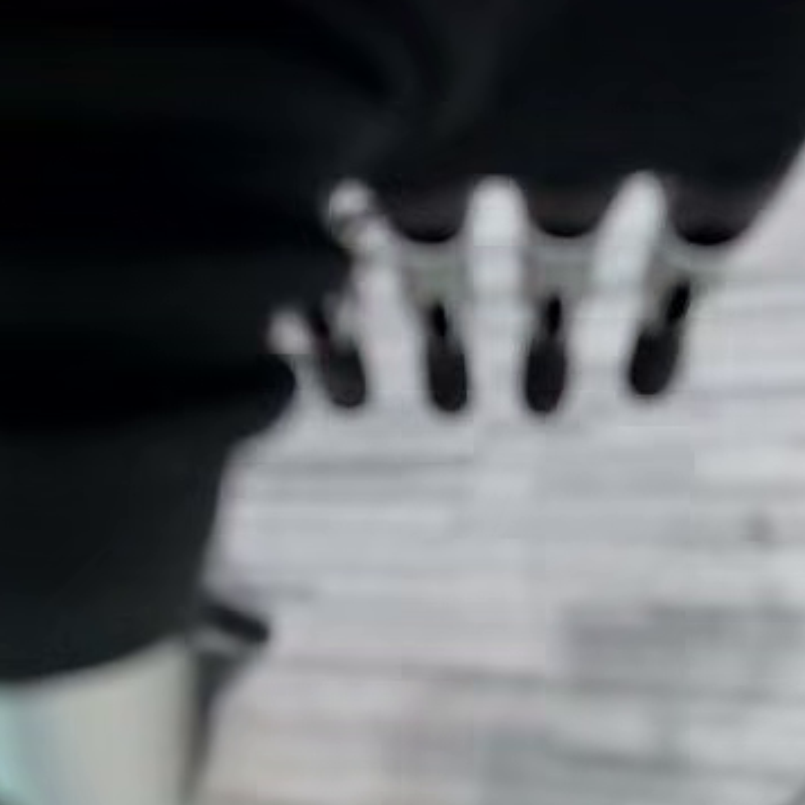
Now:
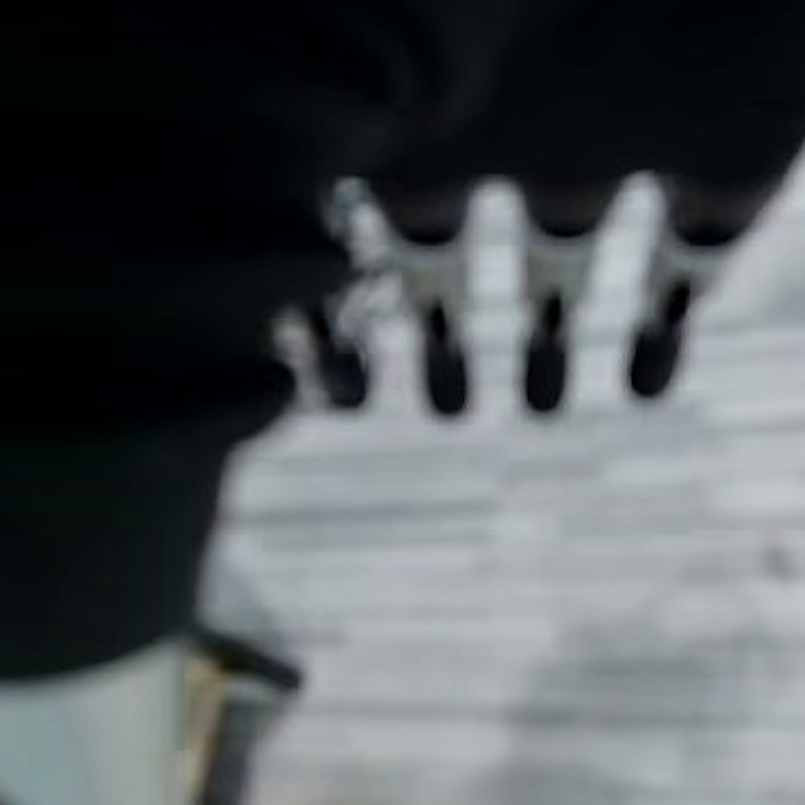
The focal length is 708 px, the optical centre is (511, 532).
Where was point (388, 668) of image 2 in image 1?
[357, 624]
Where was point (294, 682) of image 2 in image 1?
[261, 635]
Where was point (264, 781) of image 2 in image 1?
[229, 732]
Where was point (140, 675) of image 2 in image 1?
on the gripper
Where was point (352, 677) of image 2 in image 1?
[322, 633]
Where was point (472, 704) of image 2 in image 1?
[439, 664]
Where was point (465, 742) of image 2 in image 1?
[430, 702]
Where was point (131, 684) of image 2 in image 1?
on the gripper
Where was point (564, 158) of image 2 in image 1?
on the gripper
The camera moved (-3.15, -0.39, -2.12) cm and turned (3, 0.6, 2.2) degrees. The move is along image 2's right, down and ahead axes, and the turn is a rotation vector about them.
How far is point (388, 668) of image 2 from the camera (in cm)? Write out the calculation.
Same point in image 1: (357, 624)
Lens distortion: small
Without the rotation = (357, 624) rotated by (-3, -0.6, -2.2) degrees = (352, 668)
Parallax in x = 352 - 388 = -36 px
Pixels from centre = 352 - 511 = -159 px
Depth = (focal length * move right - pixels from centre * move ahead) / parallax = (708 * (-3.15) - (-159) * (-2.12)) / (-36) = (-2230.2 - 337.08) / (-36) = -2567.28 / (-36) = 71.3 cm
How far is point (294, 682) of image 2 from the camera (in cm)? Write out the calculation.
Same point in image 1: (261, 635)
Lens distortion: small
Without the rotation = (261, 635) rotated by (-3, -0.6, -2.2) degrees = (255, 683)
Parallax in x = 255 - 294 = -39 px
Pixels from centre = 255 - 511 = -256 px
Depth = (focal length * move right - pixels from centre * move ahead) / parallax = (708 * (-3.15) - (-256) * (-2.12)) / (-39) = (-2230.2 - 542.72) / (-39) = -2772.92 / (-39) = 71.1 cm
